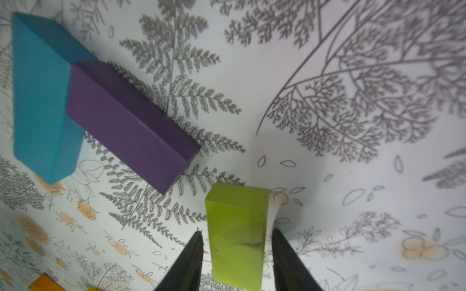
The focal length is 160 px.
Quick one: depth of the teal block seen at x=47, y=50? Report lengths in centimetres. Its depth is about 6.7 cm.
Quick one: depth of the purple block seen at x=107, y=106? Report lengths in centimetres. Its depth is about 7.1 cm.
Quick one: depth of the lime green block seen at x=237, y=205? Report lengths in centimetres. Its depth is about 7.8 cm.
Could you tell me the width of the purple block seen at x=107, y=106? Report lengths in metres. That'd be about 0.030 m.
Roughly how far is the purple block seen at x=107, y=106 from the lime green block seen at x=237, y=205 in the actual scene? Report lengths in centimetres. About 7.1 cm, straight-line.
